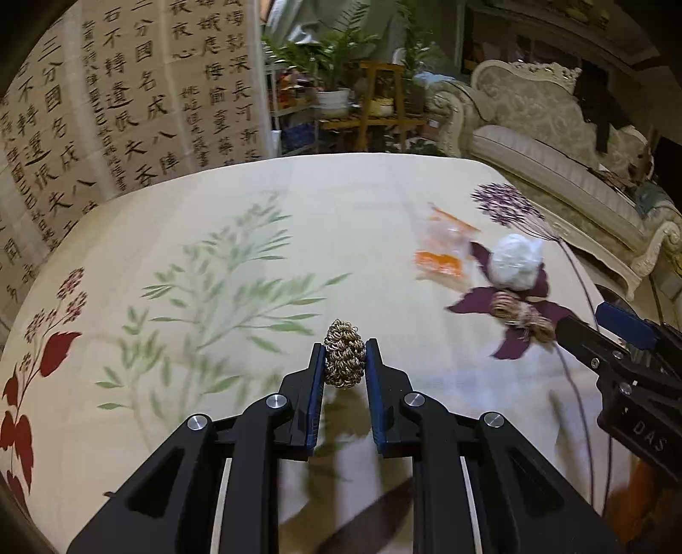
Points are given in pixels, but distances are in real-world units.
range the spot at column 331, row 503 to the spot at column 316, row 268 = 15.6 centimeters
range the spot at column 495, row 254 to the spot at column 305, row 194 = 19.8 centimeters
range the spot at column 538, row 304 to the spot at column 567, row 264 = 8.8 centimeters
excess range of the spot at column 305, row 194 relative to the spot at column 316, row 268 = 7.5 centimeters
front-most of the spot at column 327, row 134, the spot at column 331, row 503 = the spot at column 331, row 503
